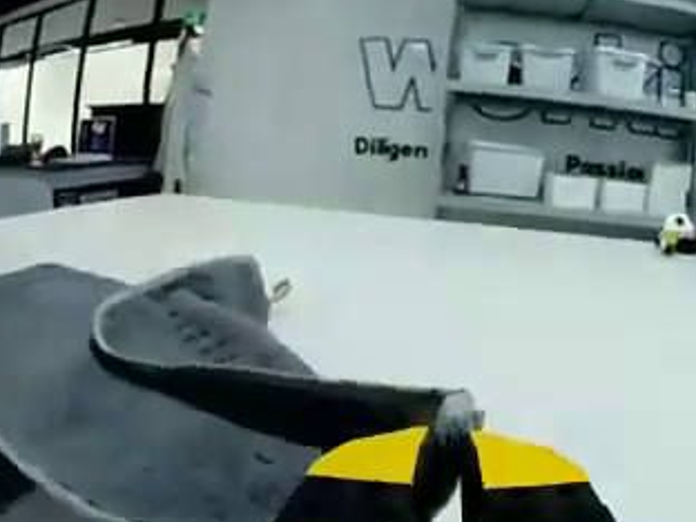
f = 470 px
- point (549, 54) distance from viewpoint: 79 in
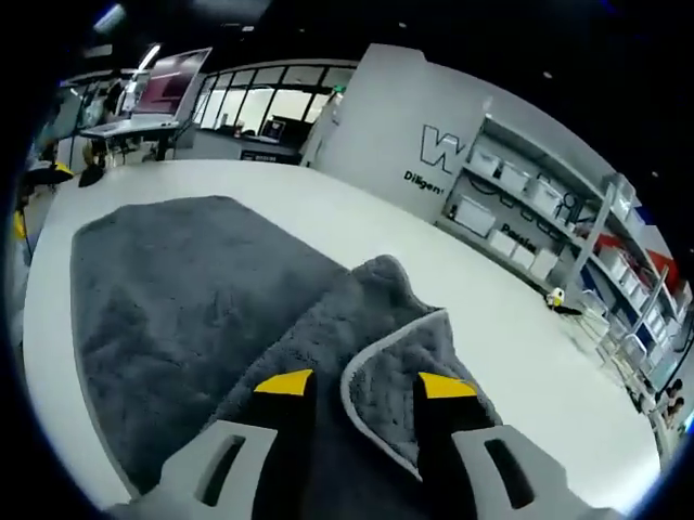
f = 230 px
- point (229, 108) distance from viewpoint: 147 in
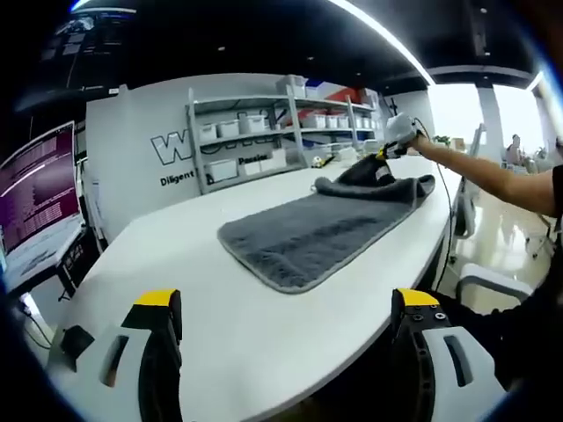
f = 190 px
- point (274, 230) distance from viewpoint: 14 in
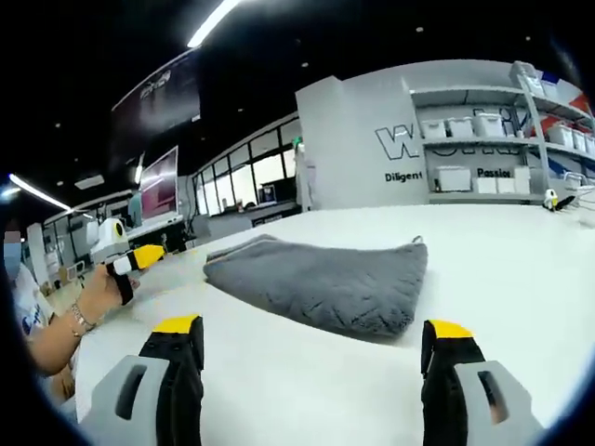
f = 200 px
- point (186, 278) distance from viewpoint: 15 in
